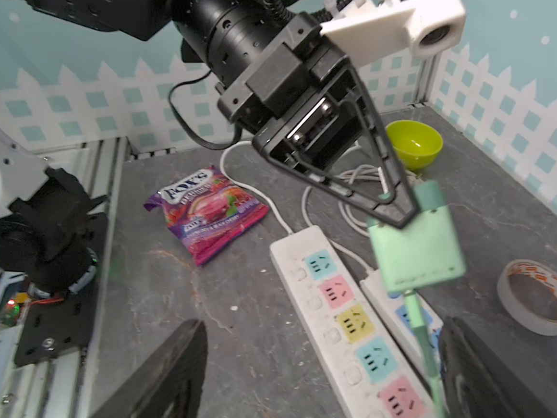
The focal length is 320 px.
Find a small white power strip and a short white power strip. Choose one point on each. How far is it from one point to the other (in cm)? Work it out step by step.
Small white power strip: at (387, 305), depth ≈ 40.0 cm
Short white power strip: at (384, 399), depth ≈ 32.3 cm
Difference across the image ≈ 5.9 cm
Depth difference = 40.0 - 32.3 = 7.7 cm
Straight-line distance = √(difference across the image² + depth difference²) = √(5.9² + 7.7²) = 9.7 cm
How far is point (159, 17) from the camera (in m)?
0.207
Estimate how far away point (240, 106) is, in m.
0.161
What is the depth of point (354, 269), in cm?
46.6
